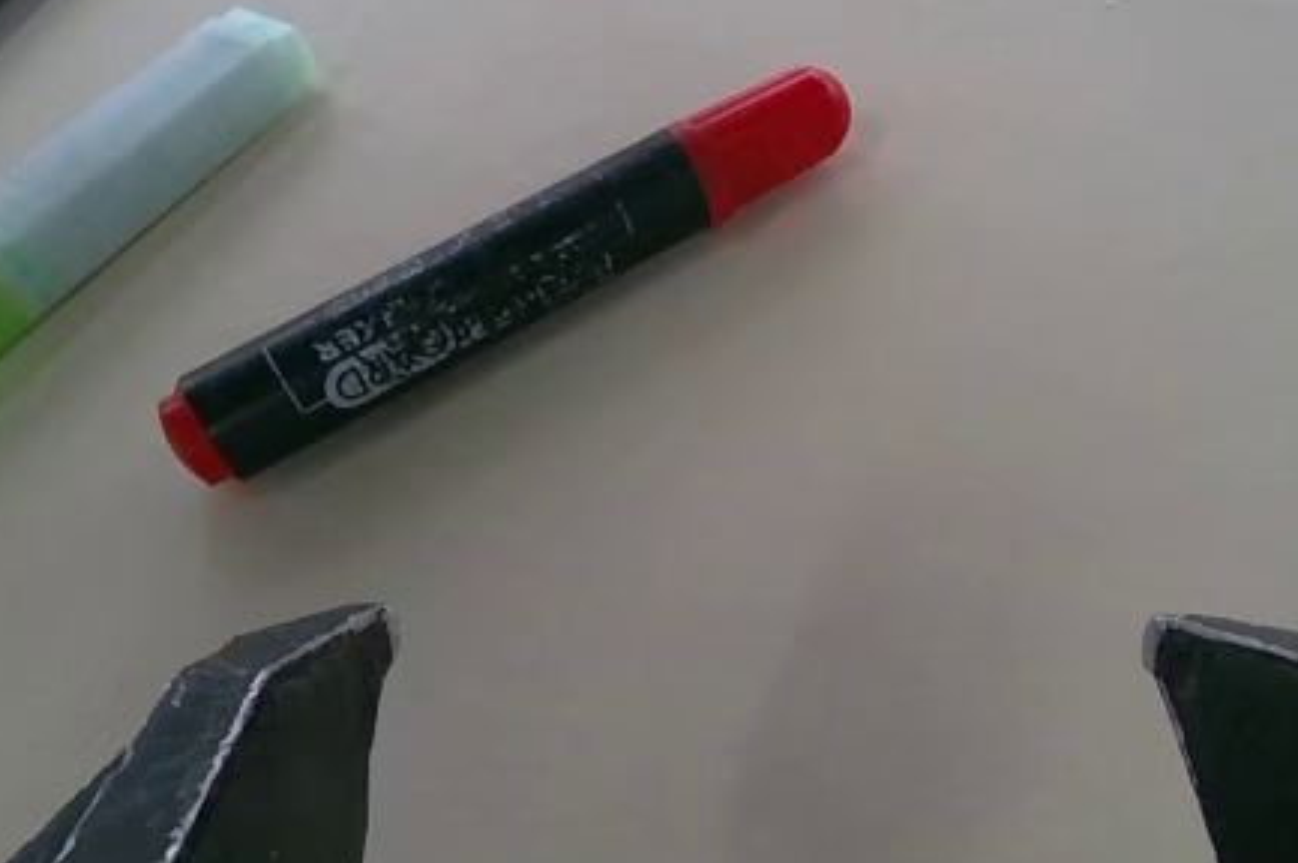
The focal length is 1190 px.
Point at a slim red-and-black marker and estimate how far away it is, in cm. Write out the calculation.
Location: (310, 379)
Edges: (176, 449), (841, 91)
Span in pixels = √((841 - 176)² + (449 - 91)²) = 755 px
True span ≈ 12.3 cm
Depth = focal length × true span / span in pixels = 1190 × 12.3 / 755 = 19.4 cm
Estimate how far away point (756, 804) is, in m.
0.14
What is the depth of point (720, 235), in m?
0.20
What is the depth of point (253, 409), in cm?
18.3
